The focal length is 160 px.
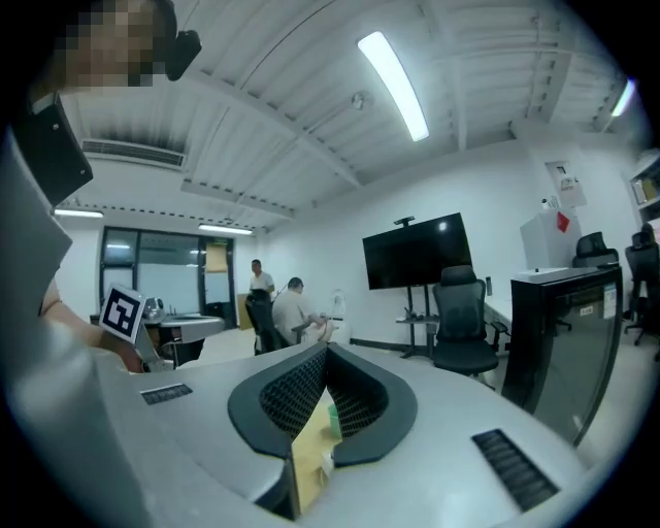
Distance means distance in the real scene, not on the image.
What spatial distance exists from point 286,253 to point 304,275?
1348 mm

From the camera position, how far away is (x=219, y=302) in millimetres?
5686

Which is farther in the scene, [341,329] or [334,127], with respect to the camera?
[341,329]

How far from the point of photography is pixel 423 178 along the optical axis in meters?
2.878

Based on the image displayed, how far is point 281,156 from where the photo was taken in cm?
279.4

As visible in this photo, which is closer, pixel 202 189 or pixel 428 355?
pixel 428 355

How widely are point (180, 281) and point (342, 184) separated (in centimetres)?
682.2

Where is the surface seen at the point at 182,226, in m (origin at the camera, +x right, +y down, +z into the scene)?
(-5.603, -1.520, 4.819)

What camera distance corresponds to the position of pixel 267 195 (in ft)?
14.224

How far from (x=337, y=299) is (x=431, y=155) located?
13.916ft

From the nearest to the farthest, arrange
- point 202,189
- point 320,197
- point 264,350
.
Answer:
point 264,350, point 202,189, point 320,197

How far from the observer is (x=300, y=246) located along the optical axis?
17.150 ft

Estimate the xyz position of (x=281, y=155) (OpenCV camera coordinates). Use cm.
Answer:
(-87.2, -226.8, 277.1)

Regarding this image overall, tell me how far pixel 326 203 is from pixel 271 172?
189.0cm

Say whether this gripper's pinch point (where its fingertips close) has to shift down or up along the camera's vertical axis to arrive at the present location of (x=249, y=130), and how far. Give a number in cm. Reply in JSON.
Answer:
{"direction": "up", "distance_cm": 245.6}

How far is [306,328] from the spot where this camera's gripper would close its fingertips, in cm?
251.8

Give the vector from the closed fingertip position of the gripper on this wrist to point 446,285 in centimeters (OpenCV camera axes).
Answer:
(176.7, 24.3, 177.0)

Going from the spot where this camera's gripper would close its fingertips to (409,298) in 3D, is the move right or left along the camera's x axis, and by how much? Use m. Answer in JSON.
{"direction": "right", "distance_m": 1.564}

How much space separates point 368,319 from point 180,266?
692.9 cm

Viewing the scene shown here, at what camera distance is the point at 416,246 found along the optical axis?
2366mm

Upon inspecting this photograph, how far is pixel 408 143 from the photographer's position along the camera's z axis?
2.600 metres

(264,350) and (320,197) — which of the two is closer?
(264,350)

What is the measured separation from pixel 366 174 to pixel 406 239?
7.705 feet

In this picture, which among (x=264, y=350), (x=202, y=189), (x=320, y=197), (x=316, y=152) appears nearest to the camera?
(x=264, y=350)

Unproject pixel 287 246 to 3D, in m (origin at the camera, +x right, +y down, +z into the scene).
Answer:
(-1.352, -0.660, 5.715)

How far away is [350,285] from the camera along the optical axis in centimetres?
389.7

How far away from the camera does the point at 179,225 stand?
476.3 cm
